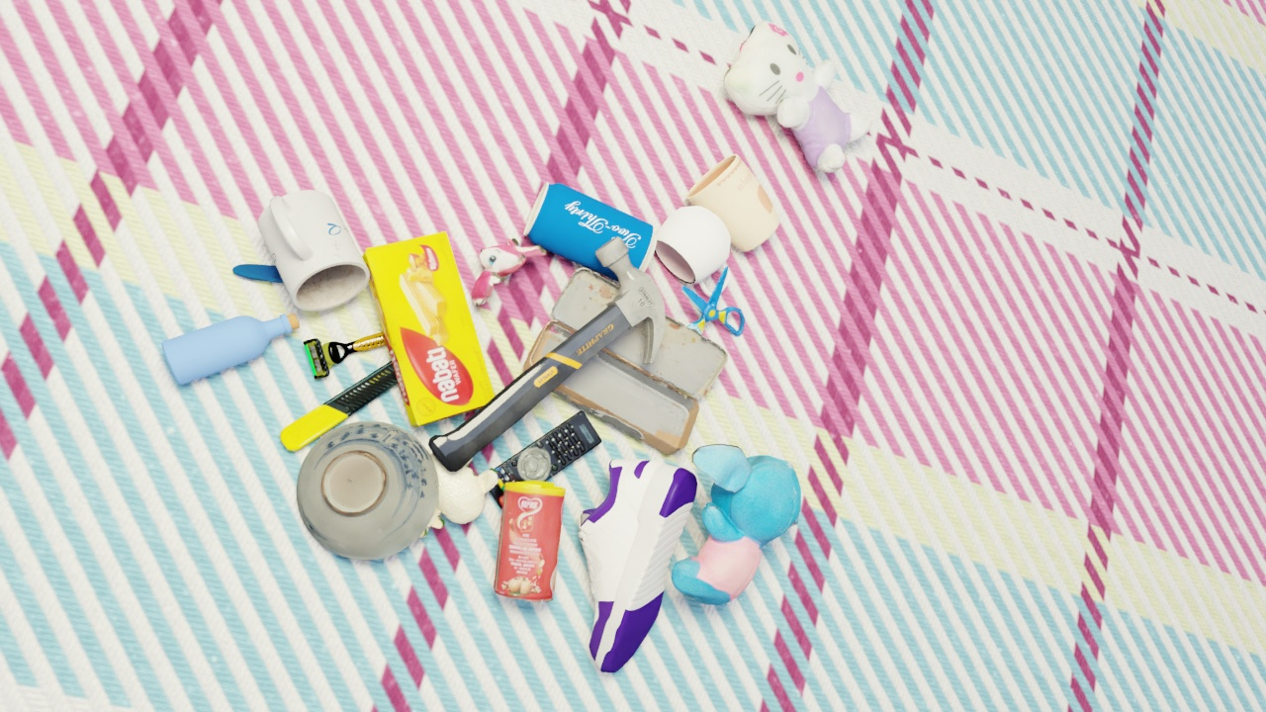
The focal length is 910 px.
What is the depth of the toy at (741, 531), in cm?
102.1
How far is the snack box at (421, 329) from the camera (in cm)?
99.8
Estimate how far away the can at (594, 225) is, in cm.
108.4
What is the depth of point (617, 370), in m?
1.041
